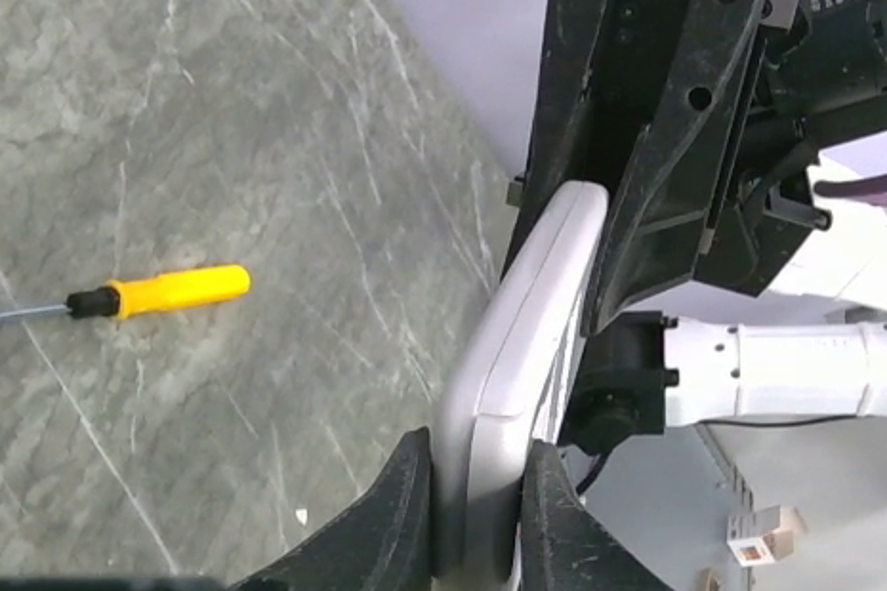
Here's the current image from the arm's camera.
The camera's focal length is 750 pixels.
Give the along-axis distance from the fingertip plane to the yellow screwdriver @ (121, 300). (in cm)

Approximately 15.9 centimeters.

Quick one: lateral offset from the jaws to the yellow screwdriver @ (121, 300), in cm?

18.0 centimeters left or so.

